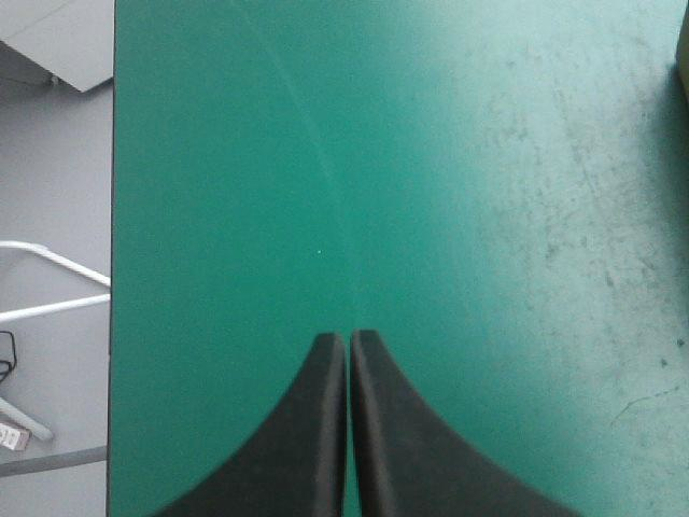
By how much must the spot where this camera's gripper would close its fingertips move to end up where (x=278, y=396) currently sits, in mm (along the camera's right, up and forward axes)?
(-41, -73, 218)

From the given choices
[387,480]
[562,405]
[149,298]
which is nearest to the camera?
[387,480]

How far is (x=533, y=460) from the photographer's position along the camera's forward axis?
27.9 cm

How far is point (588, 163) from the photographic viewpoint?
1.024 feet

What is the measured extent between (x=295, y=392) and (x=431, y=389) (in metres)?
0.23

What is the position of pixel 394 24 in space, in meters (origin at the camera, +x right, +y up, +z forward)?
(0.039, 0.151, 0.390)

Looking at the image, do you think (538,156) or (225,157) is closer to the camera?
(538,156)

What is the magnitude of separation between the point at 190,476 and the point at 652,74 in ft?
1.23

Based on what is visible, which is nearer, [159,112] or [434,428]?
[434,428]

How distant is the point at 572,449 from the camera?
0.899 ft

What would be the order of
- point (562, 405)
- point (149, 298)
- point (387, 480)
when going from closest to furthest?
point (387, 480), point (562, 405), point (149, 298)

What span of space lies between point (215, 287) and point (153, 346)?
63mm

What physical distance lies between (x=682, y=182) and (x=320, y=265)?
8.42 inches

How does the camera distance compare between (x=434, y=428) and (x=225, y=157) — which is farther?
(x=225, y=157)

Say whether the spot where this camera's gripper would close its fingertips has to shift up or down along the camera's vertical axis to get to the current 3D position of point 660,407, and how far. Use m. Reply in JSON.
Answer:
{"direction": "down", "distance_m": 0.056}

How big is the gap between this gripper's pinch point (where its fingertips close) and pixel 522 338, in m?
0.20

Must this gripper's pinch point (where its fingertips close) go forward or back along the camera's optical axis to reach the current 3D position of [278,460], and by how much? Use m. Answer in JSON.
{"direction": "back", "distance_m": 0.049}

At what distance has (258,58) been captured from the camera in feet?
1.40

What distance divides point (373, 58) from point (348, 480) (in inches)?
11.06

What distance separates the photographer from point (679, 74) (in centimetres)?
30.8

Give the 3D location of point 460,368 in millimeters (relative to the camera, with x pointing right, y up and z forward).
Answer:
(68, -78, 304)

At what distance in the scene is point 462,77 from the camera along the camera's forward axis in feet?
1.17

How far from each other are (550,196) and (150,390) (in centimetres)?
29.4

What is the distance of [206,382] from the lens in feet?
1.18

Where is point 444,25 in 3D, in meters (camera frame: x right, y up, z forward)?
(0.072, 0.145, 0.374)

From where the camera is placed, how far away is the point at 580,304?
292 mm

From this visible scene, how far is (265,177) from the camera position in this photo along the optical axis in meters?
0.39
